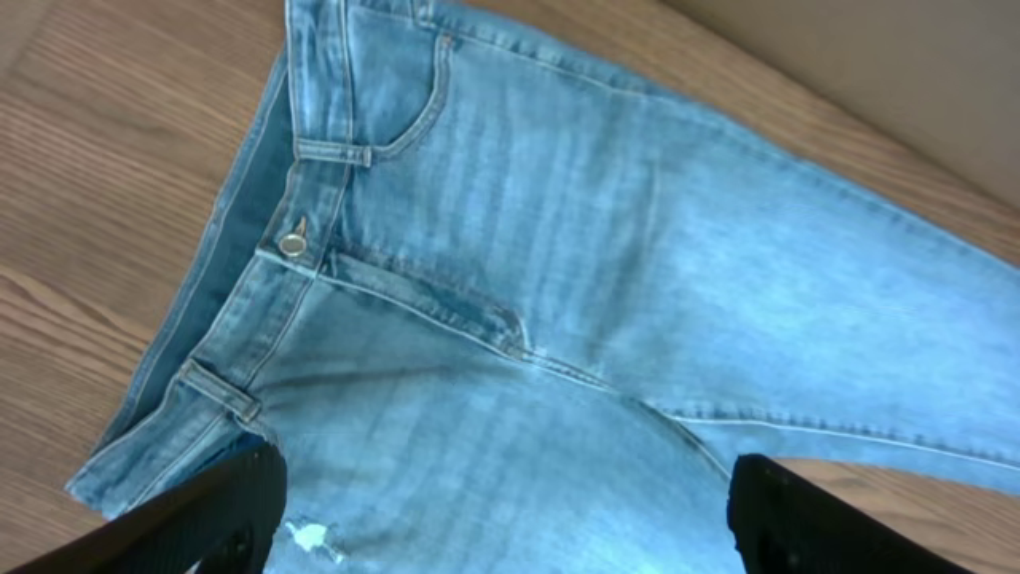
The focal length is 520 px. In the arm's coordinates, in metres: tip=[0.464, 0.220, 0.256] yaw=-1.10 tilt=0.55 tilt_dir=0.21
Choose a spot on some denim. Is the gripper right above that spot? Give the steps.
Denim: at (596, 302)
Spot straight below the gripper: (450, 368)
Gap right in the image ≈ 0.100 m
Gap up in the image ≈ 0.044 m
Image right, in the arm's axes = (cos(yaw), sin(yaw)) = (cos(-1.10), sin(-1.10)) = (0.454, -0.891)
Image up, in the arm's axes = (-sin(yaw), cos(yaw)) = (0.891, 0.454)
Move = gap right × image right + gap up × image up = 0.100 × (0.454, -0.891) + 0.044 × (0.891, 0.454) = (0.085, -0.069) m
Goal = tip + move = (0.464, 0.220) + (0.085, -0.069) = (0.549, 0.151) m
Distance to move = √(0.085² + (-0.069)²) = 0.109 m
Lined up (within 0.02 m)? 0.109 ≥ 0.02, so no
